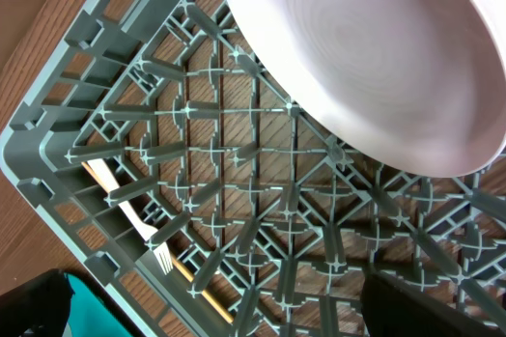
Operator: Relative to the fingertips, is the white fork or the small white bowl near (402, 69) nearer? Use a full sentence.
Robot: Weighing the white fork against the small white bowl, the one closer to the hand is the small white bowl.
